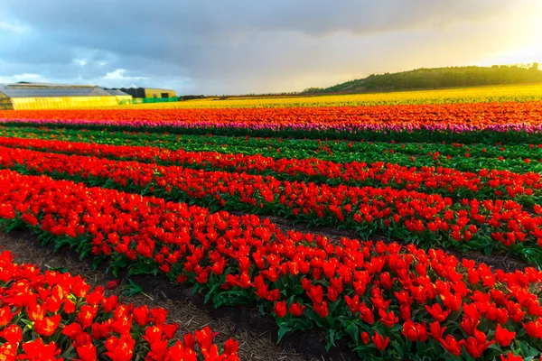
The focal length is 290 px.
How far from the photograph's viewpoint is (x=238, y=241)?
384 cm

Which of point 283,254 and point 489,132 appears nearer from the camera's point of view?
point 283,254

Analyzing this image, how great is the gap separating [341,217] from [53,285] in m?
3.94

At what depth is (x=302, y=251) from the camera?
3.49 metres

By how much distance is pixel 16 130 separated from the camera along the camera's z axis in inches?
875

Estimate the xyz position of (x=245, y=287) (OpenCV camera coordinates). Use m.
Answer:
(-0.27, 1.13, 3.10)

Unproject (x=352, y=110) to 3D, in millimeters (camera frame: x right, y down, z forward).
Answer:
(6653, -5697, 23953)

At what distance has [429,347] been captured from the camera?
2336 millimetres

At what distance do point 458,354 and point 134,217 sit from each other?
4.63 m

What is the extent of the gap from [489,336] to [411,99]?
38.6 metres

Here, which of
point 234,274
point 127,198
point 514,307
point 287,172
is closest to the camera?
point 514,307

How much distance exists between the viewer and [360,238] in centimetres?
477

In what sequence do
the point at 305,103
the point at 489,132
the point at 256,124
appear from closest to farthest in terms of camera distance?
the point at 489,132 < the point at 256,124 < the point at 305,103

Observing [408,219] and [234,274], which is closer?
[234,274]

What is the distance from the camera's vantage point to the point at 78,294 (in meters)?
2.85

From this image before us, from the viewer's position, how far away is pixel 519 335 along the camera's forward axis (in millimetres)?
2254

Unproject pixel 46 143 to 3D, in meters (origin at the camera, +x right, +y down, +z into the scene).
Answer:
(-9.74, -1.63, 12.77)

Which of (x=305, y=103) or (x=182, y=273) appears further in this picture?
(x=305, y=103)

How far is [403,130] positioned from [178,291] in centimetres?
1315

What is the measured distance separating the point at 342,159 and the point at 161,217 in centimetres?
576

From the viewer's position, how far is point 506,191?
222 inches

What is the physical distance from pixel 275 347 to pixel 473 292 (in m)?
1.92

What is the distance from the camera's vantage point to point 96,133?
61.6ft
